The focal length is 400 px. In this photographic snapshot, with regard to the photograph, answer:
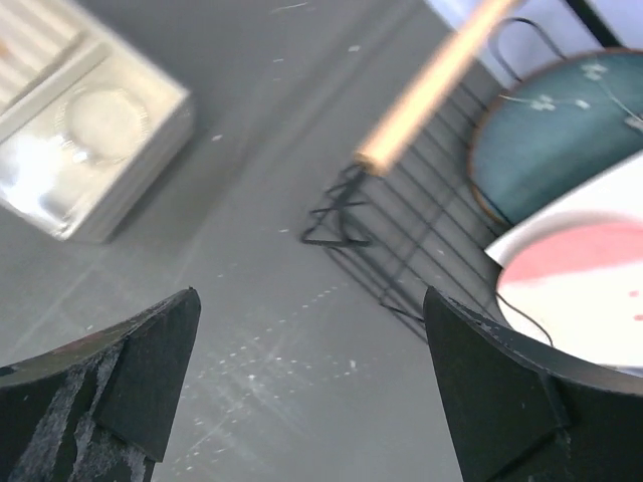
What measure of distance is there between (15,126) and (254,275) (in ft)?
0.729

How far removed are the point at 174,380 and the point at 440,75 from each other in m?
0.218

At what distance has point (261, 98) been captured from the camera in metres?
0.404

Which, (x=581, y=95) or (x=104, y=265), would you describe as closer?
(x=104, y=265)

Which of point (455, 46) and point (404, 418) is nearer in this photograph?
point (455, 46)

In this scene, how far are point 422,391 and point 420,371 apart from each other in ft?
0.076

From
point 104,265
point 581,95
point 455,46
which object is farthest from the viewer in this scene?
point 581,95

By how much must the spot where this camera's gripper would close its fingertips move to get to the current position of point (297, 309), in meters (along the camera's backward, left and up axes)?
(-0.257, 0.020, -0.047)

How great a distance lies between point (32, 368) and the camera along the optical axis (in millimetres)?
76

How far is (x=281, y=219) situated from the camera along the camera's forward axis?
1.329 ft

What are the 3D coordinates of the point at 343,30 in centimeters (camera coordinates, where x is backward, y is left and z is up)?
(-43.5, -2.4, 23.8)

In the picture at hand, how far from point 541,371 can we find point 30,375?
0.315ft

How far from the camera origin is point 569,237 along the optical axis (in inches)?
15.34

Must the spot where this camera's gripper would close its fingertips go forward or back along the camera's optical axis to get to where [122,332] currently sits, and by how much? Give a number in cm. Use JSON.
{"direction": "back", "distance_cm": 5.1}

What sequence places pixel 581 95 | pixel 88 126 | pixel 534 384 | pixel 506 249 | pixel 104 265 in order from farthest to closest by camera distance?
pixel 506 249 > pixel 581 95 > pixel 104 265 > pixel 88 126 > pixel 534 384

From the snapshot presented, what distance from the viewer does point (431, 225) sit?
1.478 feet

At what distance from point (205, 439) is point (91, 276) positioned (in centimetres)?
18.5

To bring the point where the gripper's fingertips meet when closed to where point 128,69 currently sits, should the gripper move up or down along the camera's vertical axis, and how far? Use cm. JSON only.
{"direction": "up", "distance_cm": 14.9}

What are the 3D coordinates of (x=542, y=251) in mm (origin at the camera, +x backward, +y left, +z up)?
(-411, -232, -7)

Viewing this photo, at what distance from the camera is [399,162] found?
1.453 ft

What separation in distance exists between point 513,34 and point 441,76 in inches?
11.33

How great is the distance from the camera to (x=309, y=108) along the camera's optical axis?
419mm

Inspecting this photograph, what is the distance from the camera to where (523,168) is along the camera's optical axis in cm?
43.4

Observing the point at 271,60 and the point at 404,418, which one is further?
the point at 404,418

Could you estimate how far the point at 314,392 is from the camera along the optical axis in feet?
1.331

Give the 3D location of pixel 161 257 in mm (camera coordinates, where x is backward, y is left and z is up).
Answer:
(-368, 150, -12)

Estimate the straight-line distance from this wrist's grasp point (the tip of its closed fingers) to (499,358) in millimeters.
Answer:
74
